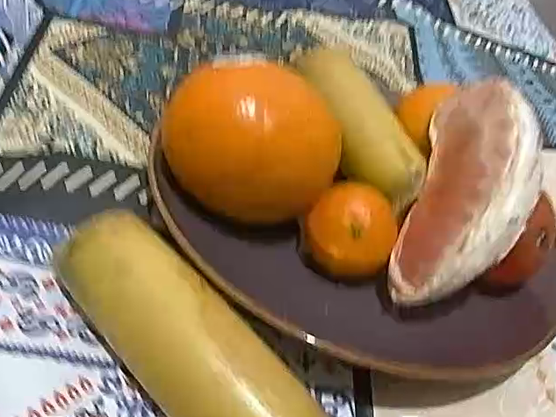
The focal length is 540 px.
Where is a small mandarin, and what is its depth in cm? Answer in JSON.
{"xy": [351, 232], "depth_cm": 18.4}
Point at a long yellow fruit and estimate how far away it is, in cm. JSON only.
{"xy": [200, 363], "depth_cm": 14.9}
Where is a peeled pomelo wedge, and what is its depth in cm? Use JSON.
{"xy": [472, 192], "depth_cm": 17.1}
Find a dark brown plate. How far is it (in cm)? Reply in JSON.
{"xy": [411, 337], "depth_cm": 18.4}
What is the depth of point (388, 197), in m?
0.201
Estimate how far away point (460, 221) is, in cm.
17.2
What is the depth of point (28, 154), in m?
0.217
